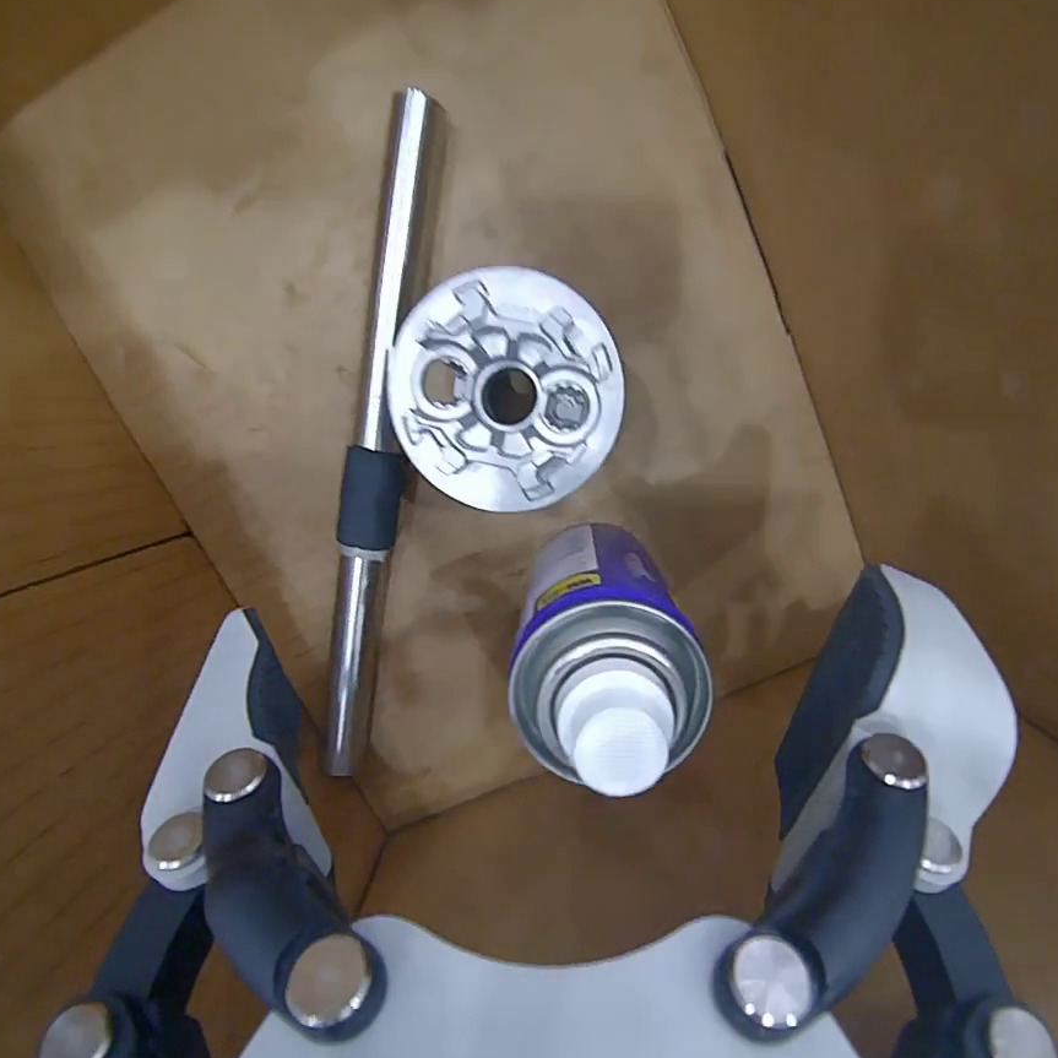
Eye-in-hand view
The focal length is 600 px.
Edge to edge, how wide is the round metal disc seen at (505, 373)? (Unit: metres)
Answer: 0.061 meters.
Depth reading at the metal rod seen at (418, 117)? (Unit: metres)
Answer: 0.170 meters.
